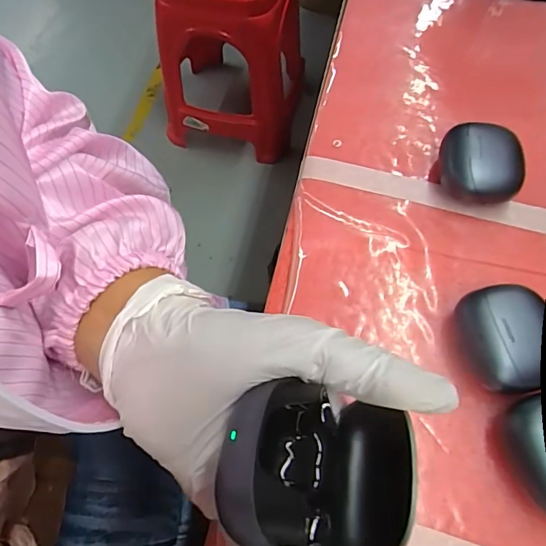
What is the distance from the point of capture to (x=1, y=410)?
0.436ft

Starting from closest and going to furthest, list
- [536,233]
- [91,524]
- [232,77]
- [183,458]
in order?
[183,458] → [91,524] → [536,233] → [232,77]

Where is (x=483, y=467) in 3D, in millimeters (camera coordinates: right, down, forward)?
(107, 99, 234)

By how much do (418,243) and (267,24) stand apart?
870 millimetres

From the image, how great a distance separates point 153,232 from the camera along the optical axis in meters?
0.23

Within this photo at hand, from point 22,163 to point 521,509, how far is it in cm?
27.2

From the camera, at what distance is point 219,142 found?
4.211 feet

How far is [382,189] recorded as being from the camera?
1.023 ft

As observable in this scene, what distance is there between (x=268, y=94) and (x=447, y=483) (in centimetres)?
106.2

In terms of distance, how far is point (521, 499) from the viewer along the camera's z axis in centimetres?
22.7

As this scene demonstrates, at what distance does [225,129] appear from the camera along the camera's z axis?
1.23m

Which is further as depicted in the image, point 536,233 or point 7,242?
point 536,233

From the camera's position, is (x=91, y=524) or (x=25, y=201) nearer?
(x=25, y=201)

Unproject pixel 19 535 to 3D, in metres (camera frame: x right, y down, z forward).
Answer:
(-0.117, 0.121, 0.212)

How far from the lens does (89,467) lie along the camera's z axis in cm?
27.8

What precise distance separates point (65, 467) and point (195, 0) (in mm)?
983

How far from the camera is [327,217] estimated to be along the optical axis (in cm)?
30.4

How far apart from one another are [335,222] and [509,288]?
0.359 ft

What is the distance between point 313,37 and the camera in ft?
5.15

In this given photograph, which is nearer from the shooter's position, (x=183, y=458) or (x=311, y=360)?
(x=311, y=360)

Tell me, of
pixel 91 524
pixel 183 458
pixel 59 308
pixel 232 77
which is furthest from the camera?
pixel 232 77

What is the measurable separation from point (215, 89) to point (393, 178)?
132.2 centimetres

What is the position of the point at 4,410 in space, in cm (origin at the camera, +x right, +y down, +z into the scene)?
(-7.7, 4.0, 13.3)
